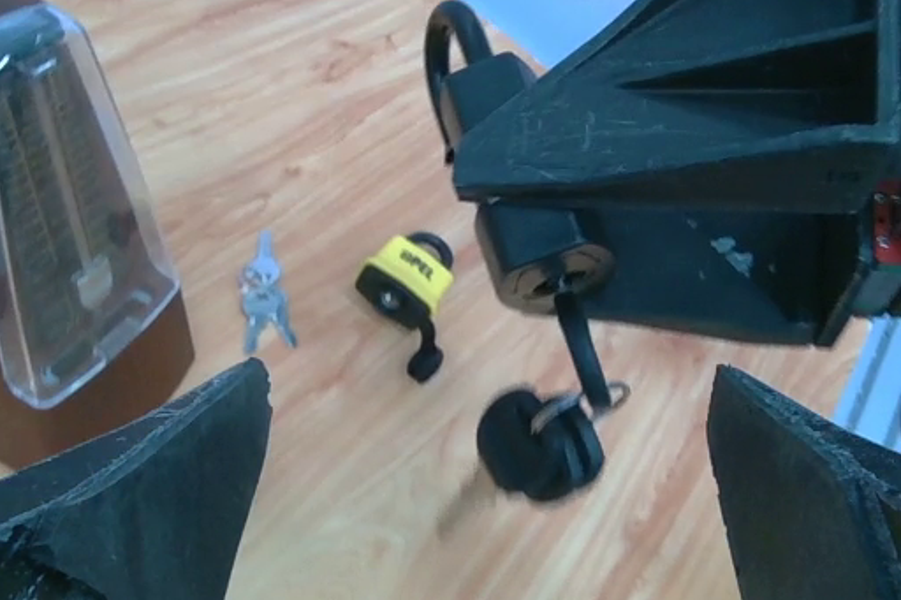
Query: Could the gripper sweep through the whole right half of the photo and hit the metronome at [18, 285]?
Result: No
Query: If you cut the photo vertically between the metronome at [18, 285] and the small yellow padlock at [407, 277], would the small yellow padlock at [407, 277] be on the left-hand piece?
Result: No
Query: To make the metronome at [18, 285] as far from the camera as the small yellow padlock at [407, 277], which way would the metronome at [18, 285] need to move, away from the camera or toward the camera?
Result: Away from the camera
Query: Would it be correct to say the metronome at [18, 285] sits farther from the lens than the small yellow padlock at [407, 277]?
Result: No
